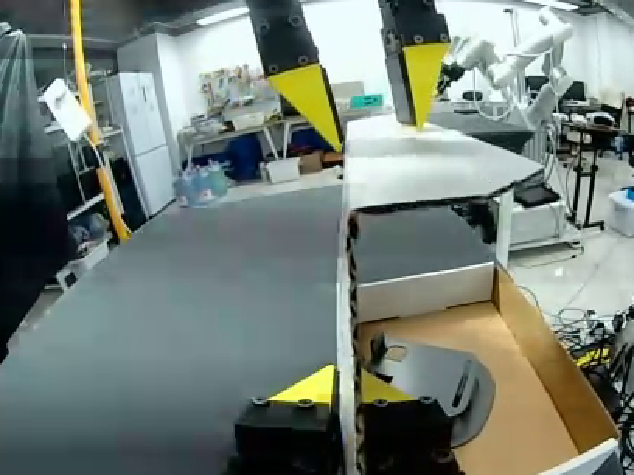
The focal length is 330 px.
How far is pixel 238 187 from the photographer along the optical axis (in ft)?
14.270

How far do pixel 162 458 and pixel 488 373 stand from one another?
0.783 feet

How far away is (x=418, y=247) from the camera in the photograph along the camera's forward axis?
390 millimetres

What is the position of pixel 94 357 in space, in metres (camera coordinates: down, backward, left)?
(0.132, -0.292, 0.257)

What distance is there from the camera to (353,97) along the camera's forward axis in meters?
4.331

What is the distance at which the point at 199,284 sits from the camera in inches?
16.02

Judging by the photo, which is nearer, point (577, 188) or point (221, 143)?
point (577, 188)

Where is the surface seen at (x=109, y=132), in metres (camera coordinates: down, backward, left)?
(-1.240, -3.167, 2.455)

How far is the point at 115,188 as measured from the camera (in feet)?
10.431

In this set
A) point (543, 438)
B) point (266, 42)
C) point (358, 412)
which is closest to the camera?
point (358, 412)

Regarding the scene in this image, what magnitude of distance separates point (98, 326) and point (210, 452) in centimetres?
27.5

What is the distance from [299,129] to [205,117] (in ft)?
4.967

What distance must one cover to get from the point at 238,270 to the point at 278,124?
4.304 metres

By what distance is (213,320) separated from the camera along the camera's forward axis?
12.90 inches

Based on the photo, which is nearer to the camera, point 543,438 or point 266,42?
point 266,42

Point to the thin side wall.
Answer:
[348, 292]

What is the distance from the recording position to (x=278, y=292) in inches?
13.98

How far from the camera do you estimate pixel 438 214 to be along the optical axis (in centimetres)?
47.1
